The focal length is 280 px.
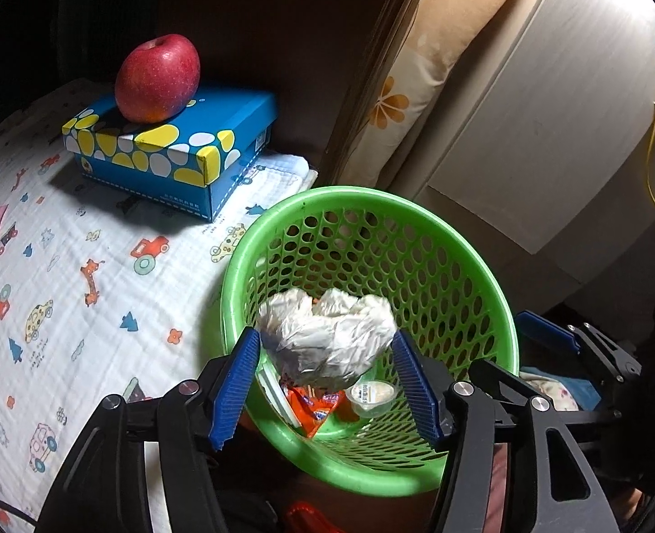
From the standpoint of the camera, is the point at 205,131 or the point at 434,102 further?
the point at 434,102

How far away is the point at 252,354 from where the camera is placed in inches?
4.28

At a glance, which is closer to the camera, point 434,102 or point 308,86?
point 308,86

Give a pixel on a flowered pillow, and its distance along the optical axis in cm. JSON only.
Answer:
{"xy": [415, 73], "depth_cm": 45.6}

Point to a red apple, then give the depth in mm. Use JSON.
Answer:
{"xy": [157, 78], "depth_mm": 158}

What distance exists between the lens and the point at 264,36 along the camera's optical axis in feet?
0.76

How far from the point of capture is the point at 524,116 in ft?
1.23

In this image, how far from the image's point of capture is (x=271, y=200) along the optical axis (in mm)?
286

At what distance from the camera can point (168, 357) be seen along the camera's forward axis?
0.585 feet

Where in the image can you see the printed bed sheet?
[75,287]

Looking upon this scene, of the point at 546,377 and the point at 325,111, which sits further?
the point at 546,377

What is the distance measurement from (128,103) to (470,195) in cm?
62.3

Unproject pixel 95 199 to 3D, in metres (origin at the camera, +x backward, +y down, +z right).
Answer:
(-0.234, -0.077, -0.269)

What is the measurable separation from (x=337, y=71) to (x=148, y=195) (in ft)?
0.80

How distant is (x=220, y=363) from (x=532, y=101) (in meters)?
0.59

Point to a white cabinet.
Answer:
(551, 119)

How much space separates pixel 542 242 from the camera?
0.55 m

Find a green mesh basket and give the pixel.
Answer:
[474, 282]

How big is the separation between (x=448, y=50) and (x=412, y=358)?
58.8cm

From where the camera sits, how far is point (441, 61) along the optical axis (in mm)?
418

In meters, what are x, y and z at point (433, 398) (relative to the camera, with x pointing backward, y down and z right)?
(-0.076, 0.041, 0.033)

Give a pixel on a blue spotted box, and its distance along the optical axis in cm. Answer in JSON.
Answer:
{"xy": [175, 150], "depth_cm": 18.5}

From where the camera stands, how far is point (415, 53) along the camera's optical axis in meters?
0.42
